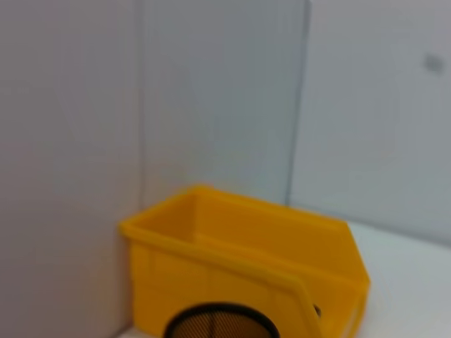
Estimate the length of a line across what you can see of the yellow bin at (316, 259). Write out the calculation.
True size ≈ 23.9 cm
Edges: (131, 255), (362, 314)
Apparent size = √((362 - 131)² + (314 - 255)²) = 238 px
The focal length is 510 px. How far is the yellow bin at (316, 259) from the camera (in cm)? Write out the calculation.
Distance from the camera = focal length × true size / apparent size = 510 × 23.9 / 238 = 51.2 cm
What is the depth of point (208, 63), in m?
0.566
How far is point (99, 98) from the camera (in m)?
0.423
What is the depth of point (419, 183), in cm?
80.6
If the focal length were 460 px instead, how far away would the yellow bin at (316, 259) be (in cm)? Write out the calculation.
Distance from the camera = focal length × true size / apparent size = 460 × 23.9 / 238 = 46.2 cm
